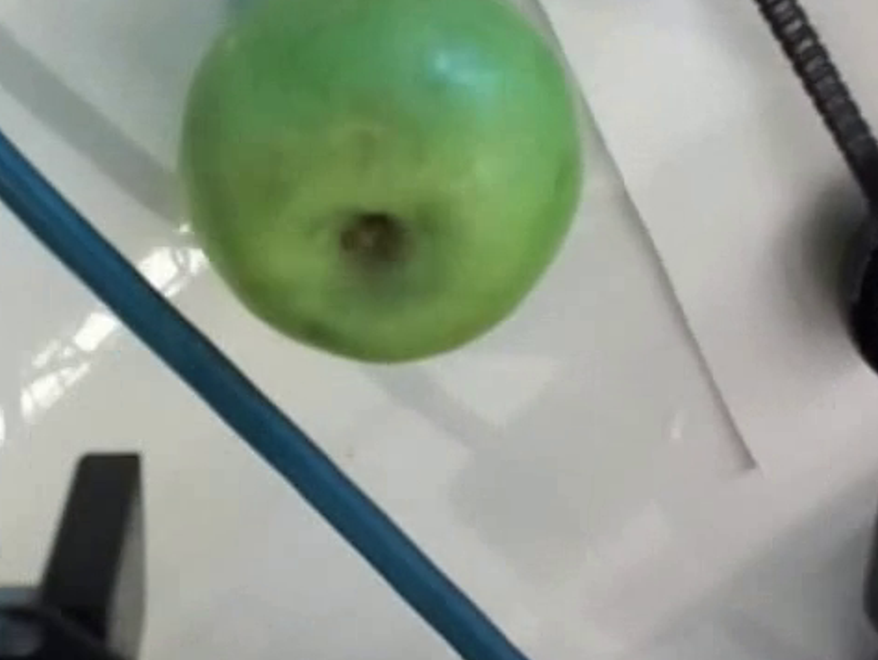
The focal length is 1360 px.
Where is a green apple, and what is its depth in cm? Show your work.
Location: (382, 154)
Endpoints: (182, 159), (580, 159)
Apparent size = 580 - 182 = 398 px
Physical size ≈ 6.8 cm
Distance from the camera = focal length · physical size / apparent size = 1360 · 6.8 / 398 = 23.2 cm
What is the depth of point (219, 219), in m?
0.232
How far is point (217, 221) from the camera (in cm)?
23.2
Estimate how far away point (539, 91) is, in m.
0.221
